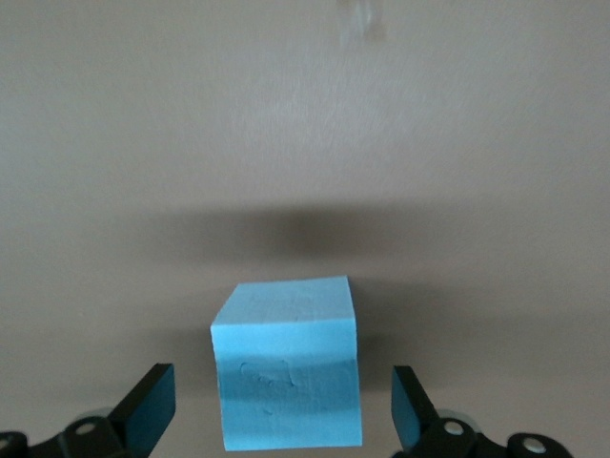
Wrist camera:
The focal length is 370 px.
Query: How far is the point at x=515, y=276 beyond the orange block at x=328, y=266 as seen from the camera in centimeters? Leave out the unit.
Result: Not in view
